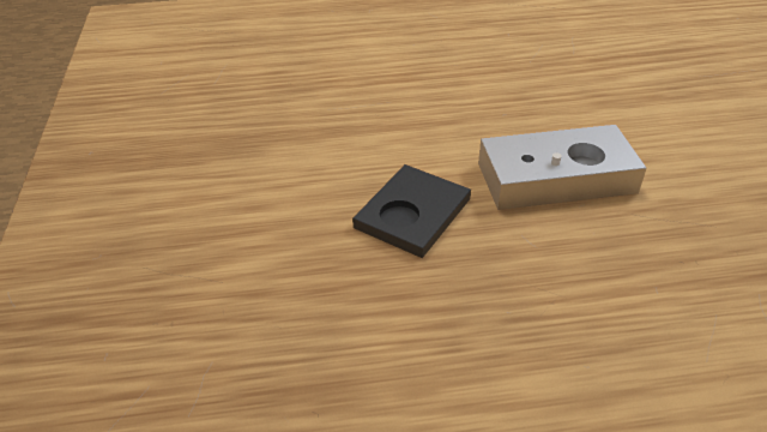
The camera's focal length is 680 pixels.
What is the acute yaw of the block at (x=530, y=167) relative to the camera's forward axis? Approx. 82 deg
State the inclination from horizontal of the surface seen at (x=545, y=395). Approx. 0 deg
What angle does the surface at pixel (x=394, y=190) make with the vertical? Approx. 90 deg
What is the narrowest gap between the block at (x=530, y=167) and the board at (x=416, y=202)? Approx. 1.8 cm
